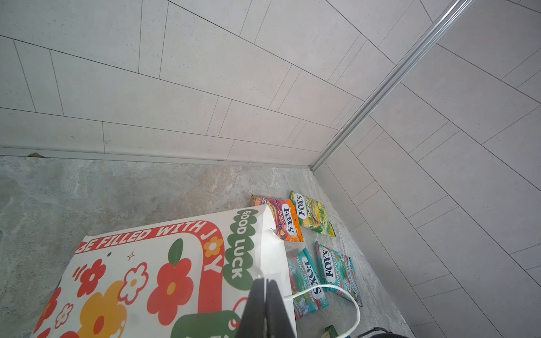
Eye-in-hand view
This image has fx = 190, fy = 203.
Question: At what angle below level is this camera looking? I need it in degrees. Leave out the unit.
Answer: 34

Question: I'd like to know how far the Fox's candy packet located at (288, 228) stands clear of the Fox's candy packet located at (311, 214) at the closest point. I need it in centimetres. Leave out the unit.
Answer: 2

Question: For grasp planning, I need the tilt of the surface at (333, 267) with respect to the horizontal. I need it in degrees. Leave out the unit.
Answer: 2

